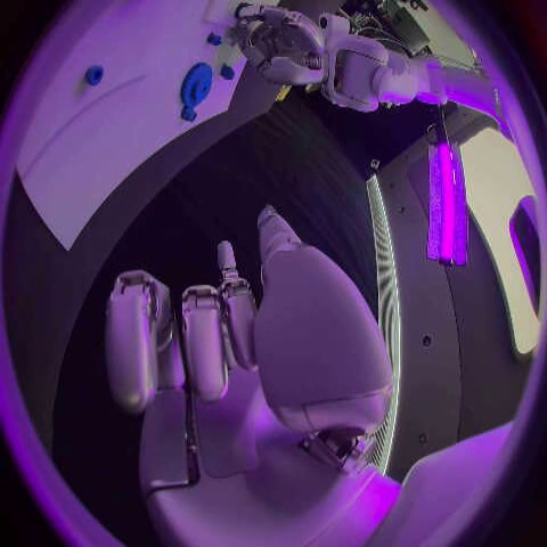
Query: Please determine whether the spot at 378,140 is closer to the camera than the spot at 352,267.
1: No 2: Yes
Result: 1
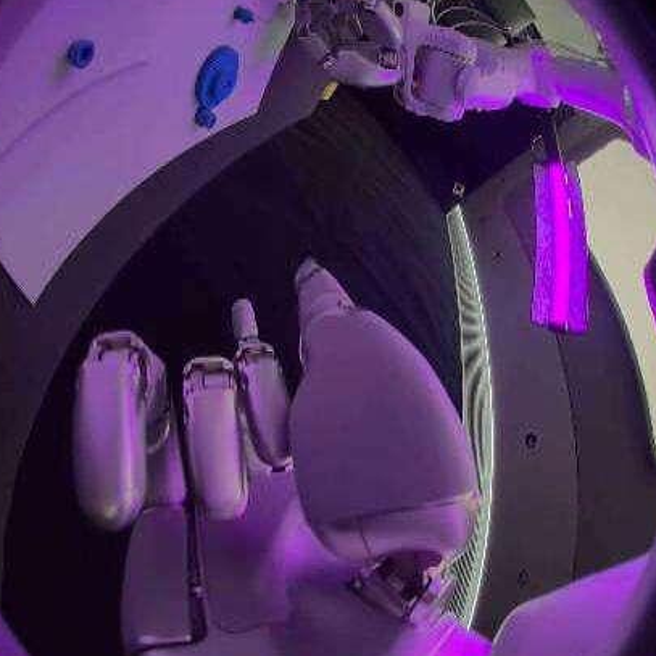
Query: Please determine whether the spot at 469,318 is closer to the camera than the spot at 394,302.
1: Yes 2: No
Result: 2
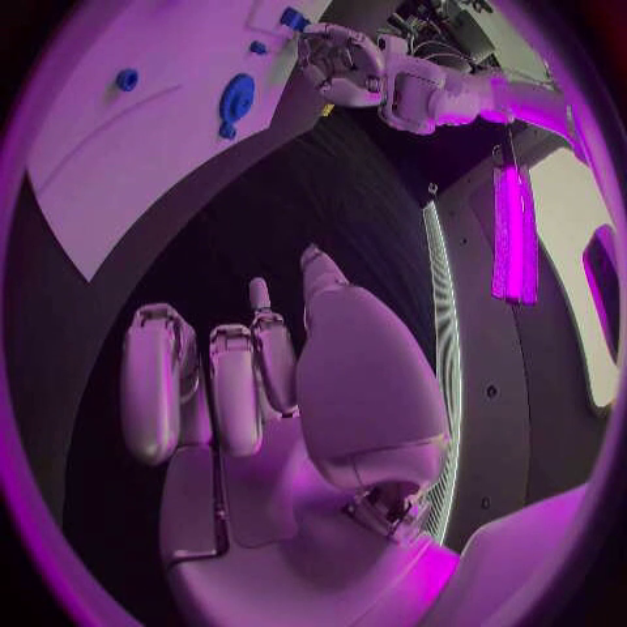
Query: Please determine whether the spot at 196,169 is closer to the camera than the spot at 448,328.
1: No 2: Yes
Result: 2
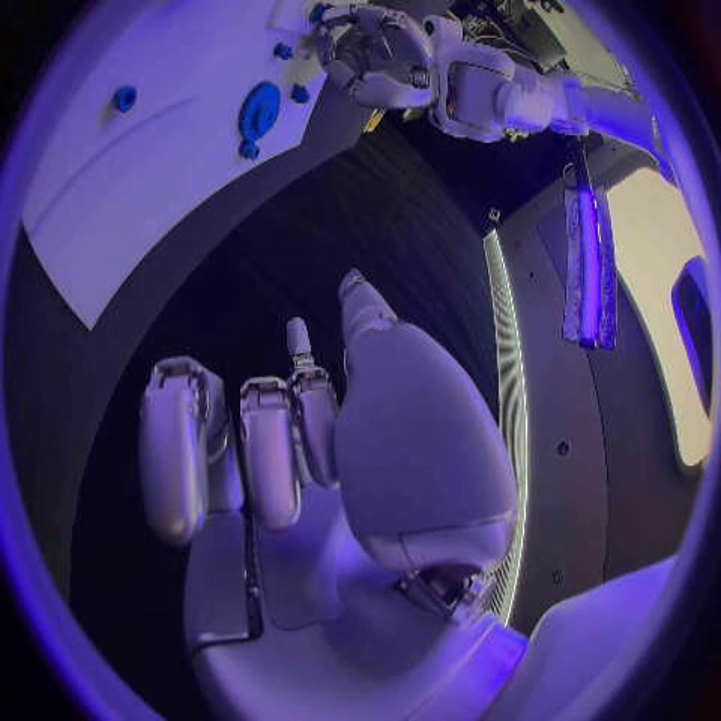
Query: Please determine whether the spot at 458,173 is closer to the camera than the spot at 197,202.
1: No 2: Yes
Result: 1
